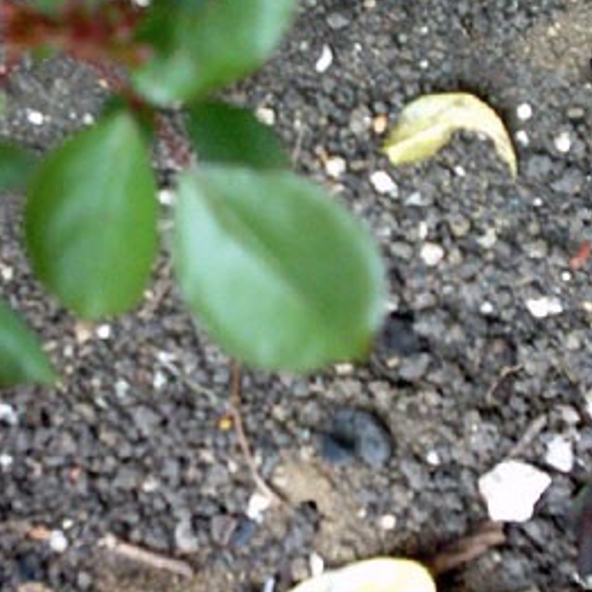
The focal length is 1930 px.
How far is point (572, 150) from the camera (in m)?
0.44
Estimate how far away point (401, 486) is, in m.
0.42
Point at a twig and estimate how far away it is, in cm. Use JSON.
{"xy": [242, 437], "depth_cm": 42.6}
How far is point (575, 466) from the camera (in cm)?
42.4
